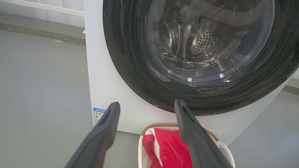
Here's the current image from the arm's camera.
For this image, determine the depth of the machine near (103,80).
40.8cm
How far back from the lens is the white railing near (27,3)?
93.6cm
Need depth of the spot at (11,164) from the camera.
38.0cm
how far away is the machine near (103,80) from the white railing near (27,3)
107.6cm
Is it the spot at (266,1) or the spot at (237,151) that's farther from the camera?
the spot at (237,151)
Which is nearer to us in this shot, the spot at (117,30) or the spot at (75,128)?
the spot at (117,30)
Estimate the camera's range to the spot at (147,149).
44.2cm
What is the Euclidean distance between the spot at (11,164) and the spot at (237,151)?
79.2cm
